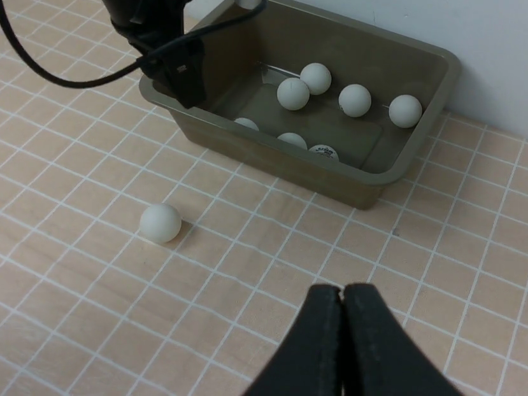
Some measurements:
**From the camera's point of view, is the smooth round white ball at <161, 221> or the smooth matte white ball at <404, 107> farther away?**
The smooth matte white ball.

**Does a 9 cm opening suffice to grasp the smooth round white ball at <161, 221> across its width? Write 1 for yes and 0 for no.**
1

